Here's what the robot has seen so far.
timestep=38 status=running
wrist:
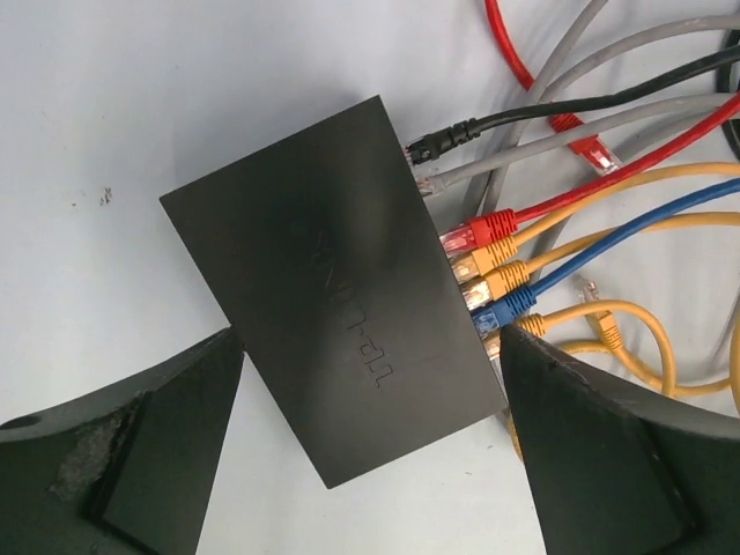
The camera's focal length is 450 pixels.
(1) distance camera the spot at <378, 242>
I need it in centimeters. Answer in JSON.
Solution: {"answer_cm": 18.9}
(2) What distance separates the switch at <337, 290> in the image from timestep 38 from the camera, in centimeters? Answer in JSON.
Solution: {"answer_cm": 19.2}
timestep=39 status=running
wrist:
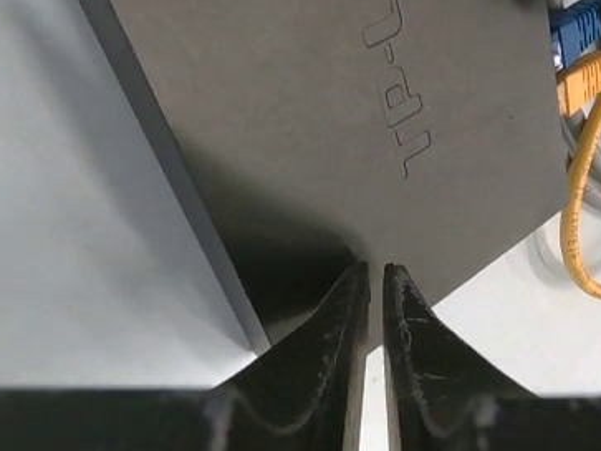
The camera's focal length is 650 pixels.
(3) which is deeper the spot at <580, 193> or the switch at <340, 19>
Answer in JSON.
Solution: {"answer": "spot at <580, 193>"}
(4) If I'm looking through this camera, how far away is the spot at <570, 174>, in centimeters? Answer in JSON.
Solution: {"answer_cm": 20.8}
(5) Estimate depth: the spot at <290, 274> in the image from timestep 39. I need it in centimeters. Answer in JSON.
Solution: {"answer_cm": 14.5}
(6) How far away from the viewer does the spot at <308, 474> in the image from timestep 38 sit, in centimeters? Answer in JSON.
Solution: {"answer_cm": 24.9}
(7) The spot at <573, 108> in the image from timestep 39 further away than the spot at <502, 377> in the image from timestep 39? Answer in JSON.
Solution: {"answer": true}
